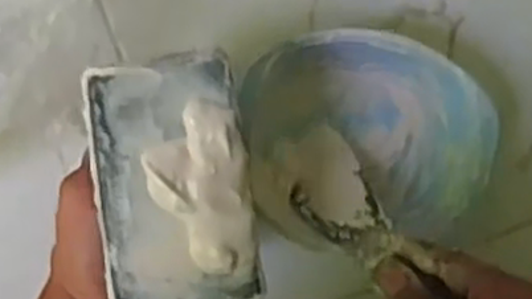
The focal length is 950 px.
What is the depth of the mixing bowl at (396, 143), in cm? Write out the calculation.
Edge pixels: (245, 74), (492, 170)
Actual size ≈ 15.5 cm
Size in the image = sqrt((492 - 245)^2 + (170 - 74)^2) = 265 px
Depth = focal length * actual size / size in the image = 950 * 15.5 / 265 = 55.6 cm
